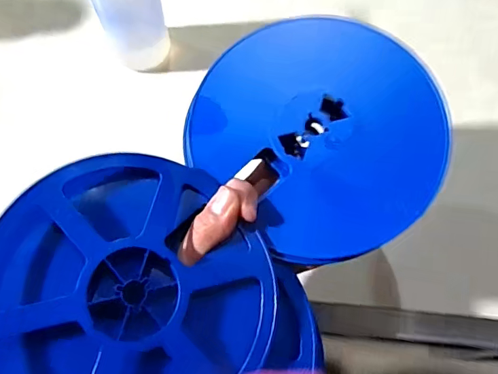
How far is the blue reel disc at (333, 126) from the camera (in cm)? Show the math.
Opposite edges: (236, 43), (413, 225)
True size ≈ 17.6 cm
Apparent size = √((413 - 236)² + (225 - 43)²) = 254 px
Focal length ≈ 440 px
Depth = focal length × true size / apparent size = 440 × 17.6 / 254 = 30.5 cm
